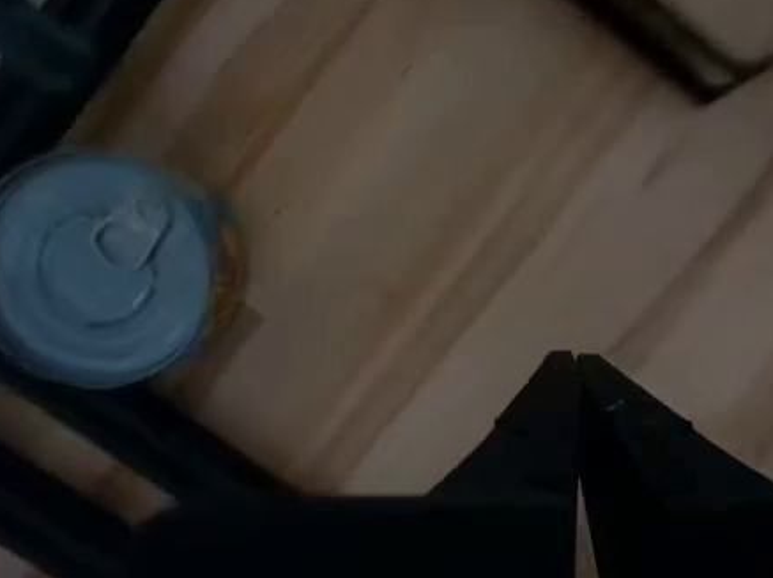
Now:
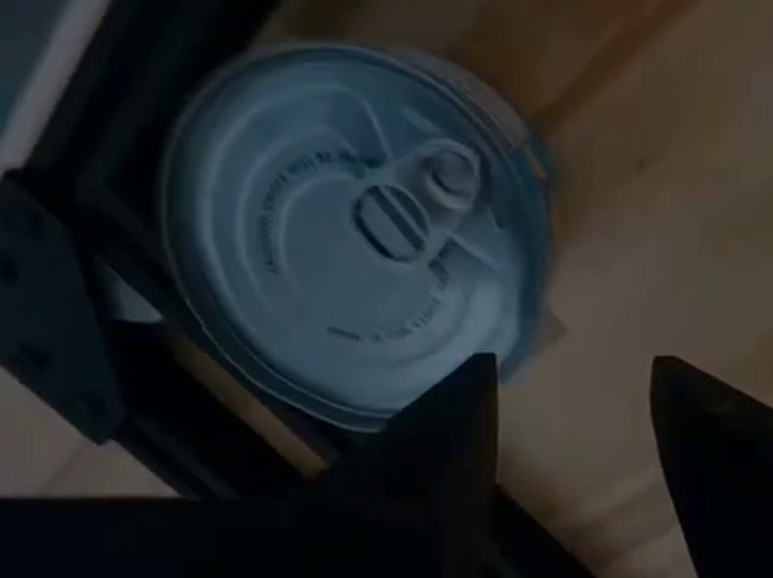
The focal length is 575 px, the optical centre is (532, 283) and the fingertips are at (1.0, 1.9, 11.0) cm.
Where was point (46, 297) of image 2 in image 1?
out of view
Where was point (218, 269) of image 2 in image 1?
out of view
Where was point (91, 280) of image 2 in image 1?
out of view
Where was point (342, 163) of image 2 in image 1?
[85, 216]
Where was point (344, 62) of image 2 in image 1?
[88, 163]
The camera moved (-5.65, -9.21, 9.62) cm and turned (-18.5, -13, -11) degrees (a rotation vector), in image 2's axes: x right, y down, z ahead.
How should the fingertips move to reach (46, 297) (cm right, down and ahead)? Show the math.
Match in image 1: out of view, so can't triangulate
Depth by eye ≈ 15.6 cm
Right of the camera ≈ -13.4 cm
Down from the camera ≈ 0.4 cm
From the fingertips = (right, down, depth) - fingertips = (-13.4, 0.4, 15.6) - (1.0, 1.9, 11.0) = (-14.4, -1.5, 4.6) cm
Would closing now pinch that exact spot? no
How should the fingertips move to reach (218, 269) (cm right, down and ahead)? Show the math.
Match in image 1: out of view, so can't triangulate
Depth by eye ≈ 13.2 cm
Right of the camera = (x - centre x) * depth / focal length = (218 - 532) * 13.2 / 575 = -7.2 cm
Down from the camera = (y - centre y) * depth / focal length = (269 - 283) * 13.2 / 575 = -0.3 cm
From the fingertips = (right, down, depth) - fingertips = (-7.2, -0.3, 13.2) - (1.0, 1.9, 11.0) = (-8.2, -2.2, 2.2) cm
Would closing now pinch that exact spot? no
